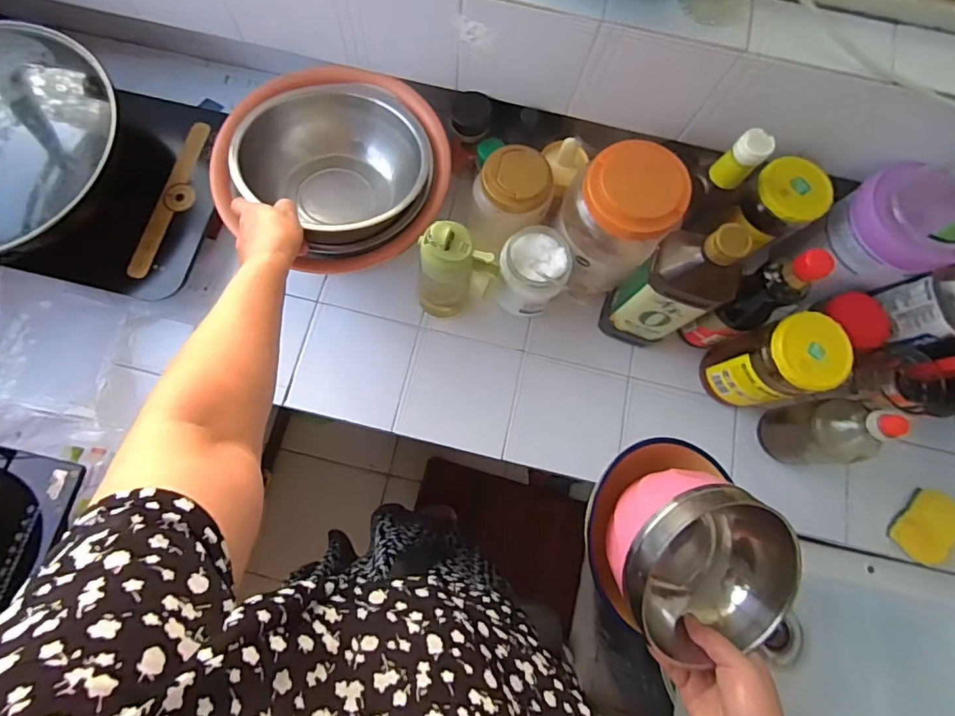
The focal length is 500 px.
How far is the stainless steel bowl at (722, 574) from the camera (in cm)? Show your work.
Opposite edges: (700, 486), (700, 662)
True size ~ 15.1 cm
Size in pixels = 662 - 486 = 176 px
Depth = focal length * true size / size in pixels = 500 * 15.1 / 176 = 42.9 cm
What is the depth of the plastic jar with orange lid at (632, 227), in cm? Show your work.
Opposite edges: (686, 166), (567, 289)
True size ~ 22.3 cm
Size in pixels = sqrt((686 - 567)**2 + (289 - 166)**2) = 171 px
Depth = focal length * true size / size in pixels = 500 * 22.3 / 171 = 65.2 cm
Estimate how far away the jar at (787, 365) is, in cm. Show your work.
Opposite edges: (700, 380), (851, 341)
True size ~ 19.0 cm
Size in pixels = sqrt((851 - 700)**2 + (380 - 341)**2) = 156 px
Depth = focal length * true size / size in pixels = 500 * 19.0 / 156 = 60.9 cm
